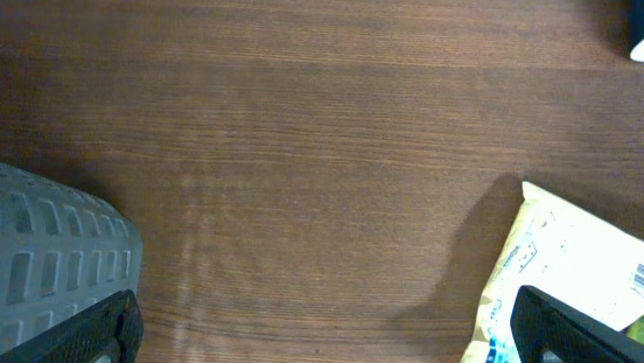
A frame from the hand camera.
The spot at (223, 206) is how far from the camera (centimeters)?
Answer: 36.8
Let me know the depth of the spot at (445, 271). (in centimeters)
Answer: 34.8
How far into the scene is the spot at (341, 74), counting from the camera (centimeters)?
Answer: 38.4
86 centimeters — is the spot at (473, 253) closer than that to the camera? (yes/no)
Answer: Yes
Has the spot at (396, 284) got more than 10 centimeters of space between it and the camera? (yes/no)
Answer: Yes
